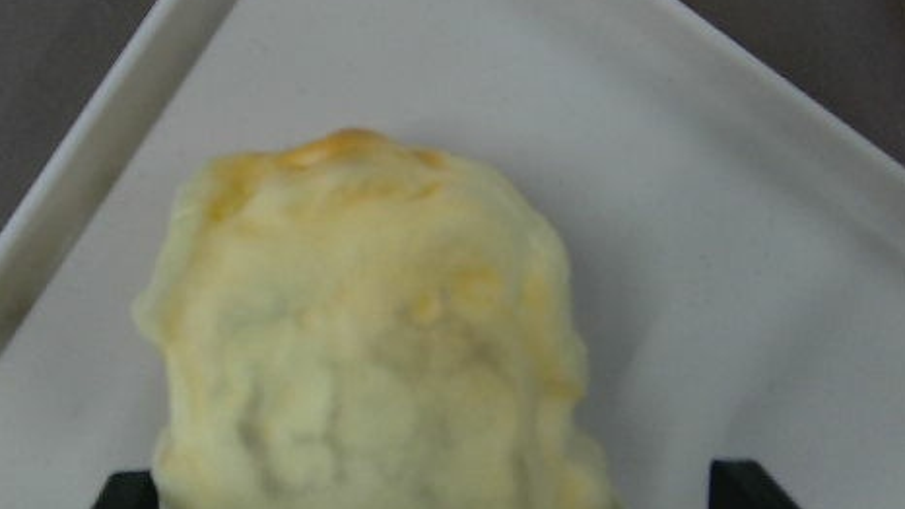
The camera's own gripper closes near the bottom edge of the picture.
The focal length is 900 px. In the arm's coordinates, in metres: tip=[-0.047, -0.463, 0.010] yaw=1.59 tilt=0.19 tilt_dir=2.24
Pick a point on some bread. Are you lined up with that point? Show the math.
Bread: at (371, 459)
Going straight down, the gripper lands at: (429, 490)
Error right in the picture ≈ -0.015 m
Error up in the picture ≈ 0.015 m
Picture right, in the arm's axes = (cos(yaw), sin(yaw)) = (cos(1.59), sin(1.59)) = (-0.019, 1.000)
Picture up, in the arm's axes = (-sin(yaw), cos(yaw)) = (-1.000, -0.019)
Move = error right × picture right + error up × picture up = -0.015 × (-0.019, 1.000) + 0.015 × (-1.000, -0.019) = (-0.015, -0.015) m
Goal = tip + move = (-0.047, -0.463) + (-0.015, -0.015) = (-0.062, -0.478) m
Distance to move = √((-0.015)² + (-0.015)²) = 0.021 m
Lined up (within 0.02 m)? 0.021 ≥ 0.02, so no
